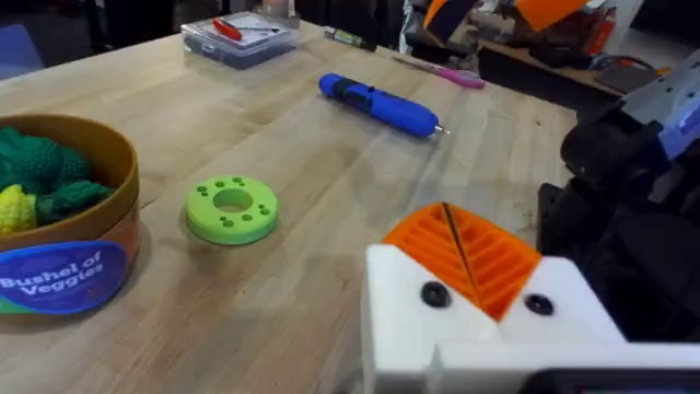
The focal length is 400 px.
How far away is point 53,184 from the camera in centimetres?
28.9

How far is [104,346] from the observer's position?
277mm

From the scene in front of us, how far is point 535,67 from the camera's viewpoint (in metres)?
1.81

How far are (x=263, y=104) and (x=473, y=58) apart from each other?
1088mm

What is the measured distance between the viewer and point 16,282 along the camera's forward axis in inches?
9.29

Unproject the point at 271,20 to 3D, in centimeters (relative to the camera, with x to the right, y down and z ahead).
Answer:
(-16.7, -40.1, 88.4)

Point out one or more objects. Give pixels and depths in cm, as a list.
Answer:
- table (295, 164): 49.8 cm
- blue screwdriver (376, 104): 61.7 cm

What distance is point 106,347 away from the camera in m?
0.28

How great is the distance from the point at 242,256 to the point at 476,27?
173.0 centimetres

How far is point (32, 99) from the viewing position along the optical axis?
19.61 inches

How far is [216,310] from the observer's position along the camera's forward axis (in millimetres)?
317

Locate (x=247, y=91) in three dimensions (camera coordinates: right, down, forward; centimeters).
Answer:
(-15.7, -17.4, 63.2)

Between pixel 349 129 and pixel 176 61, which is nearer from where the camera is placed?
pixel 349 129

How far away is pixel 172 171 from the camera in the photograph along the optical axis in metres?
0.44

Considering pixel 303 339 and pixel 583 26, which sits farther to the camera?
pixel 583 26

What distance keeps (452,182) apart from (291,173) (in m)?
0.22

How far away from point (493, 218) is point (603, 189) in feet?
0.40
